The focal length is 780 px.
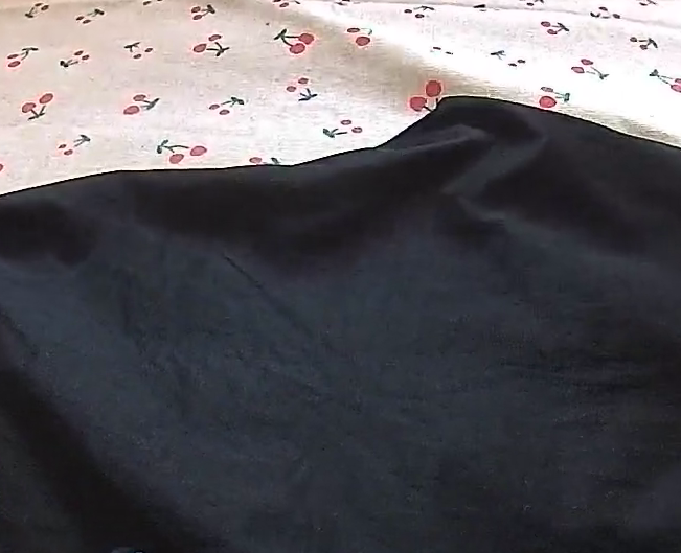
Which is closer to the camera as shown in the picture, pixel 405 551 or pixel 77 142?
pixel 405 551

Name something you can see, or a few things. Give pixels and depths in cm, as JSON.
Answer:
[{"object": "cherry-print sheet", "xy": [268, 25], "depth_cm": 31.0}]

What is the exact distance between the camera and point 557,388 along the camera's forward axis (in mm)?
173

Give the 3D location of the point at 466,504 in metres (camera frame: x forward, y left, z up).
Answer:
(0.153, -0.026, -0.046)

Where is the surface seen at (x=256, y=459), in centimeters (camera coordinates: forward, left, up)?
(16.2, 1.8, -3.9)

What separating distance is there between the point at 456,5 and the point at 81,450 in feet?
0.83

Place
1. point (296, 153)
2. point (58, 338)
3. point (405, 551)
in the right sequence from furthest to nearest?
point (296, 153) → point (58, 338) → point (405, 551)

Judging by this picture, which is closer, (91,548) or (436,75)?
(91,548)

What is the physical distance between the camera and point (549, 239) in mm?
206

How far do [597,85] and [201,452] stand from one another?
0.21 meters

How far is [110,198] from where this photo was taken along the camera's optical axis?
0.21 meters

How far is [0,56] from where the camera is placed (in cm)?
31.7

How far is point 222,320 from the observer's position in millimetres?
189

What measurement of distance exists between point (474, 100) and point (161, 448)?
0.14 meters

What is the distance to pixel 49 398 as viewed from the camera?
17.1cm

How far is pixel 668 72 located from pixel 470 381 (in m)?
0.19

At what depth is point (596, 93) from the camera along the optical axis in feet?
0.90

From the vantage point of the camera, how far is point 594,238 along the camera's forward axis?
0.21 m
